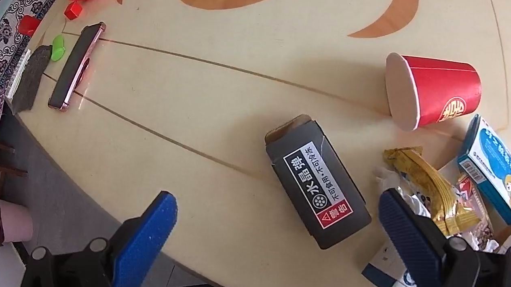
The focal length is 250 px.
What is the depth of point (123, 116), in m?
0.268
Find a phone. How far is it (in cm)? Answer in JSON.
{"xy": [76, 63], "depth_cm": 29.5}
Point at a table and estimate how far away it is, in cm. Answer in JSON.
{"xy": [238, 53], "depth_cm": 27.2}
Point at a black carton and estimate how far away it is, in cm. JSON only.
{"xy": [317, 186], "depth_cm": 19.2}
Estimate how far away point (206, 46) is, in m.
0.282
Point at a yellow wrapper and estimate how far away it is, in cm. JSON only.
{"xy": [431, 187], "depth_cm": 14.4}
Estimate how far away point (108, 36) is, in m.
0.323
